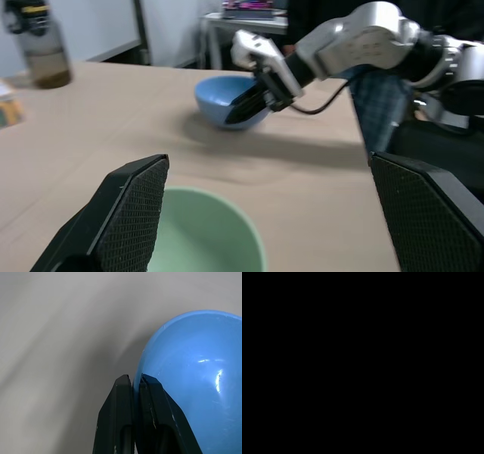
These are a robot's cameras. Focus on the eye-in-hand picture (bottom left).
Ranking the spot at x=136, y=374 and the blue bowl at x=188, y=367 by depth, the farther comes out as the blue bowl at x=188, y=367.
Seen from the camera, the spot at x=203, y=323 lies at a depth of 11.2 cm.
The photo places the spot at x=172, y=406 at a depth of 6.7 cm.
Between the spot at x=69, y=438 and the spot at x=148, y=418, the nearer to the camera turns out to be the spot at x=148, y=418.
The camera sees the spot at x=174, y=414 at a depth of 6.4 cm.
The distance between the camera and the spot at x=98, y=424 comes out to 6.2 cm.
